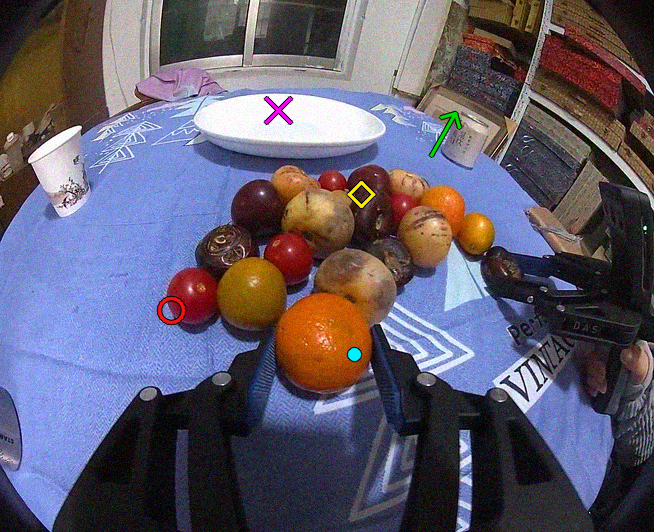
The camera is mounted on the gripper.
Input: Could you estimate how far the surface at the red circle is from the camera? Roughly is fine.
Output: 12 cm.
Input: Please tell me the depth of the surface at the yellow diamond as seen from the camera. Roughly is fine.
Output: Roughly 17 cm.
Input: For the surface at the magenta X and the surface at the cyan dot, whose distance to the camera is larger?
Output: That's the surface at the magenta X.
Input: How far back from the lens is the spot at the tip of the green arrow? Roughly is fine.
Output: I'd estimate 107 cm.
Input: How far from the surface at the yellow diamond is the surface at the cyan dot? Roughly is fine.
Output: About 11 cm, straight-line.
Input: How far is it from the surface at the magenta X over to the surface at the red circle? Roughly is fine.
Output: I'd say 37 cm.
